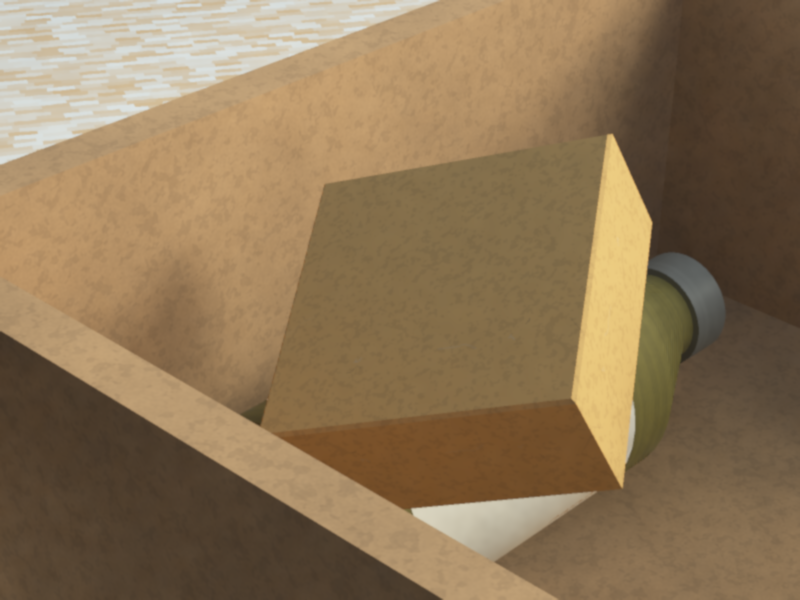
Q: Of pixel (635,177) and pixel (591,156), which sits deeper in the scene?
A: Pixel (635,177)
Q: Of pixel (172,329) and the box located at (470,327), which sits deeper in the scene?
A: Pixel (172,329)
Q: Of pixel (140,583) and pixel (93,190), which sits deeper in the scene?
A: Pixel (93,190)
